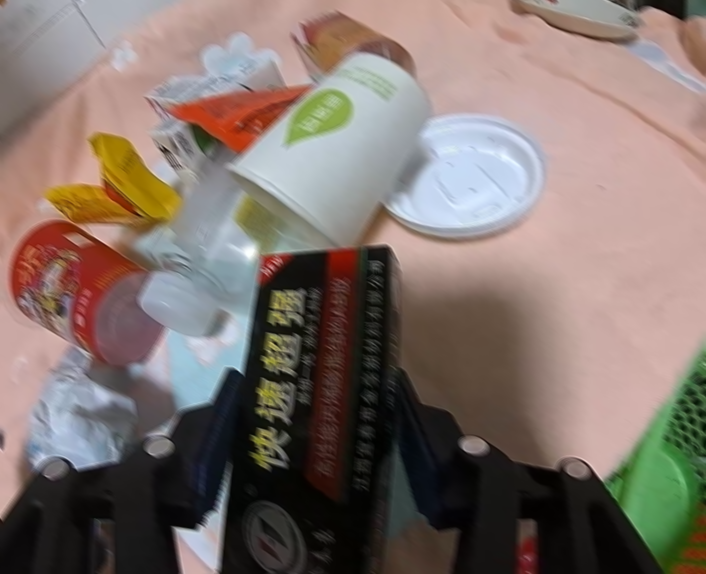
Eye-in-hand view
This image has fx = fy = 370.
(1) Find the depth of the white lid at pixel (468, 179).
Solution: 19 cm, roughly.
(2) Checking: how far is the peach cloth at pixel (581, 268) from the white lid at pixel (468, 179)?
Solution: Just about 8 cm.
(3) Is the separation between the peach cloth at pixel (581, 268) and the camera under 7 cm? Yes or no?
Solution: No.
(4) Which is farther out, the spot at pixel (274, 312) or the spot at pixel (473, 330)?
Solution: The farther one is the spot at pixel (473, 330).
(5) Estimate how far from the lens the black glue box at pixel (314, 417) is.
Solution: Estimated at 9 cm.
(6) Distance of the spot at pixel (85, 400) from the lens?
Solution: Approximately 12 cm.
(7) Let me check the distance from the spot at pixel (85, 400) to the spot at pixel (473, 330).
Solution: 17 cm or so.
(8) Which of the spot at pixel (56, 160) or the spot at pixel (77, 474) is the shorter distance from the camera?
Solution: The spot at pixel (77, 474) sits closer.
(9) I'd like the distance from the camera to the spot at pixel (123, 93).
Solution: The depth is 32 cm.
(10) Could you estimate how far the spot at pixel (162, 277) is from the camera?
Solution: 16 cm, roughly.
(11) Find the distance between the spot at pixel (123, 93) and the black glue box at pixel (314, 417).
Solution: The distance is about 43 cm.
